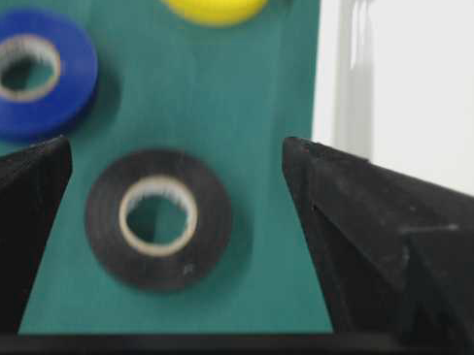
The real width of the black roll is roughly 6.9 cm.
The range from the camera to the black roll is 29.5 cm.
